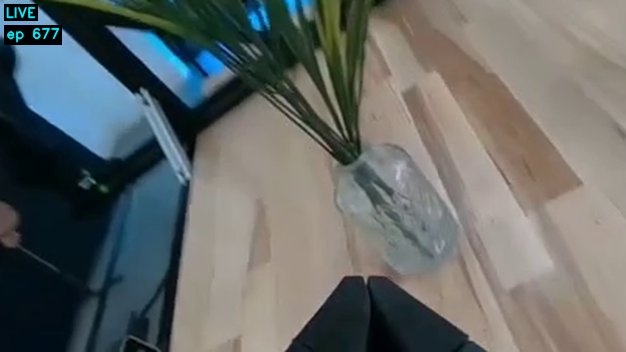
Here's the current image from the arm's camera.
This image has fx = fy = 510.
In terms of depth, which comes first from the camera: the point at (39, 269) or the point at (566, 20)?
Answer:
point at (566, 20)
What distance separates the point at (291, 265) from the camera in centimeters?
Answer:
47.3
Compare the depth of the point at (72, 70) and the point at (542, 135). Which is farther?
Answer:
point at (72, 70)
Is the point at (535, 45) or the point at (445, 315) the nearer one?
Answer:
point at (445, 315)
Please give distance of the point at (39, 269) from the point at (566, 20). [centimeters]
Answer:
252.7
